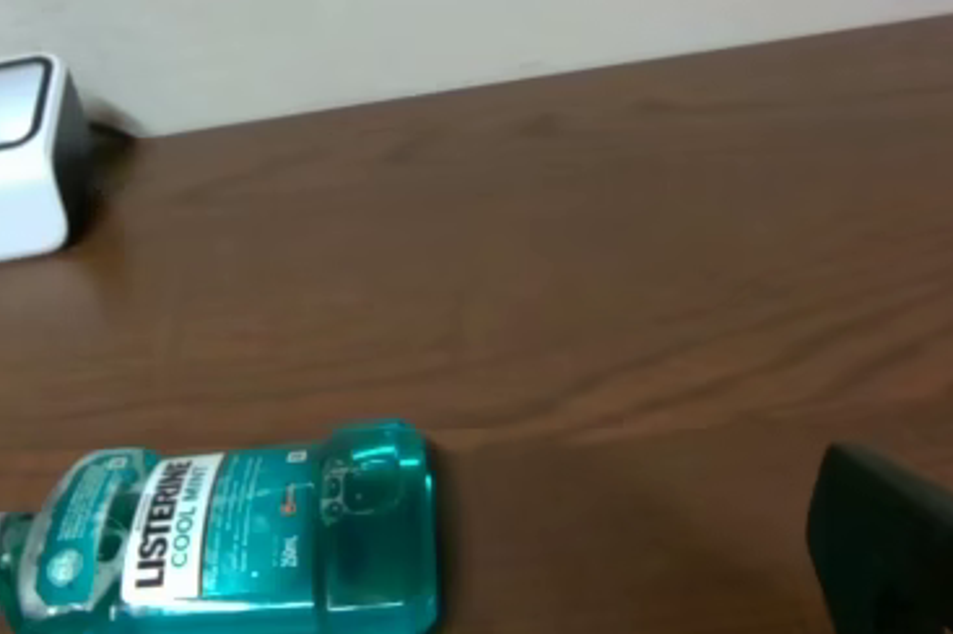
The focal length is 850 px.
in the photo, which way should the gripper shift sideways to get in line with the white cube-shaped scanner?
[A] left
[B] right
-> A
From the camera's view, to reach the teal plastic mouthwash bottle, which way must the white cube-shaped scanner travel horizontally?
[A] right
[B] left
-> A
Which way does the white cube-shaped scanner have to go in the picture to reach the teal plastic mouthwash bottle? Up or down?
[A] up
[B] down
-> B
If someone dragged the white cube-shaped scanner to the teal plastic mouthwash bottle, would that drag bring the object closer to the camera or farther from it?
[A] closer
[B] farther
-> A
